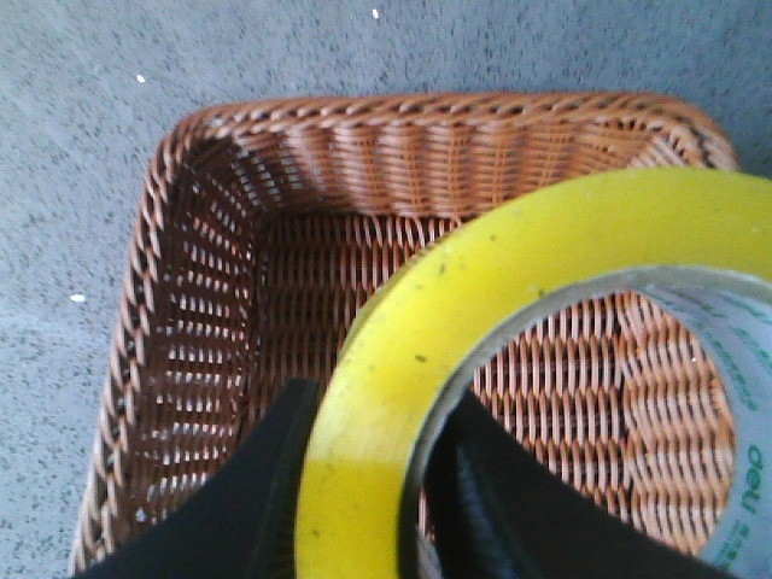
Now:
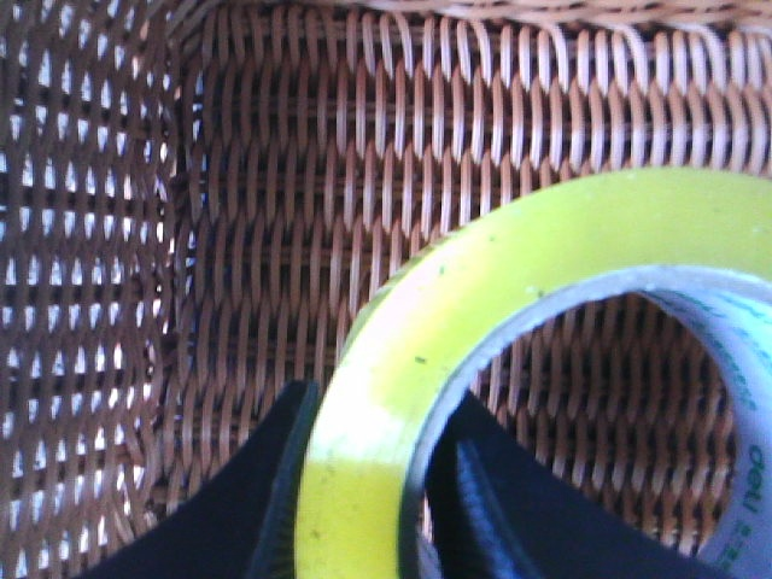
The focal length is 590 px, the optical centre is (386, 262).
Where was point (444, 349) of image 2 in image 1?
moved
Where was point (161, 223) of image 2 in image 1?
[242, 331]
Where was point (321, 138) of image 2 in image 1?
[332, 281]
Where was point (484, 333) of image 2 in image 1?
moved
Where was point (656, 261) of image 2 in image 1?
moved
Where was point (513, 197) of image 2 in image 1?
hidden
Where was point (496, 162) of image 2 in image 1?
hidden
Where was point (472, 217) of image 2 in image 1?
hidden
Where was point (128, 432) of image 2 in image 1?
[220, 452]
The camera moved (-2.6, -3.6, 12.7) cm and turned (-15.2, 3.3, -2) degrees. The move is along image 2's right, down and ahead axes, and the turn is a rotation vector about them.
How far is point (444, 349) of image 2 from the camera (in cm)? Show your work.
In image 1: it moved, so can't triangulate
Depth by eye ≈ 8.0 cm
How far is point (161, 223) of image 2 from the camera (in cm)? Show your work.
In image 1: (242, 331)
Lens distortion: small
With the camera's turn undone = (242, 331) rotated by (15.2, -3.3, 2) degrees = (205, 168)
Shift in y = 168 - 223 = -55 px
Pixels from centre = 168 - 262 = -94 px
Depth = (focal length × move down - pixels from centre × move ahead) / shift = (590 × (-3.6) - (-94) × 12.7) / (-55) = (-2124 - (-1193.8)) / (-55) = -930.2 / (-55) = 16.9 cm
